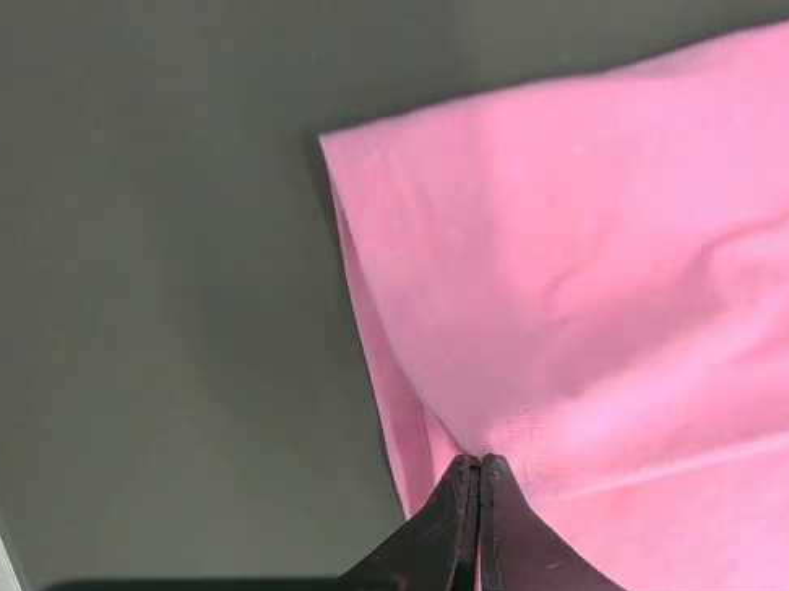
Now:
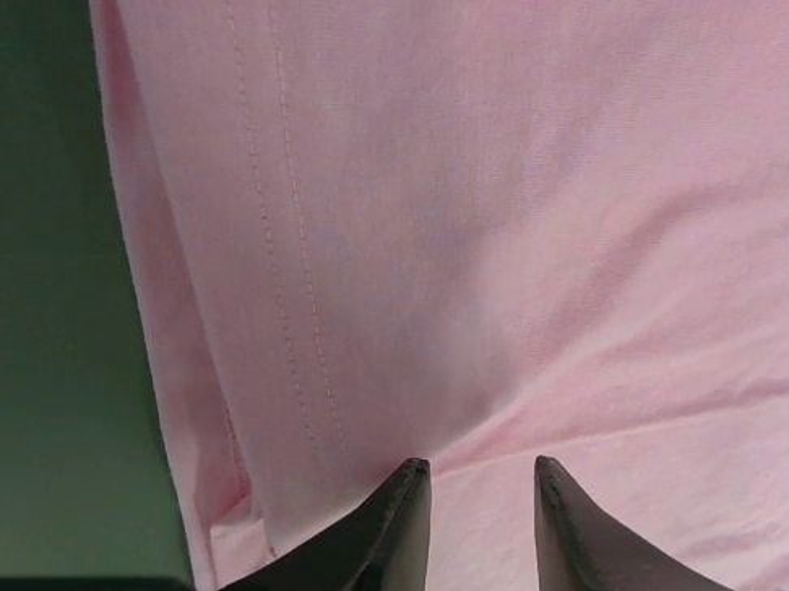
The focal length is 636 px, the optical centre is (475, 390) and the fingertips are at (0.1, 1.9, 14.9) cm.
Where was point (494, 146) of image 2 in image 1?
[553, 233]
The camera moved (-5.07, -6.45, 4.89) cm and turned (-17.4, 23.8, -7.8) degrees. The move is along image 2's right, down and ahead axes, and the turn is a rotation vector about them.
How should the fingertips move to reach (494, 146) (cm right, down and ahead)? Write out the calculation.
Same point in image 1: (553, 233)
Lens distortion: small
Without the rotation = (553, 233) rotated by (17.4, -23.8, 7.8) degrees = (314, -12)
Parallax in x = 314 - 494 = -180 px
Pixels from centre = 314 - 475 = -161 px
Depth = (focal length * move right - pixels from centre * move ahead) / parallax = (636 * (-5.07) - (-161) * 4.89) / (-180) = (-3224.52 - (-787.29)) / (-180) = -2437.23 / (-180) = 13.5 cm
Right of the camera = (x - centre x) * depth / focal length = (494 - 475) * 13.5 / 636 = 0.4 cm
Down from the camera = (y - centre y) * depth / focal length = (146 - 390) * 13.5 / 636 = -5.2 cm
From the fingertips = (right, down, depth) - fingertips = (0.4, -5.2, 13.5) - (0.1, 1.9, 14.9) = (0.3, -7.1, -1.4) cm
Would the fingertips close on that exact spot? no
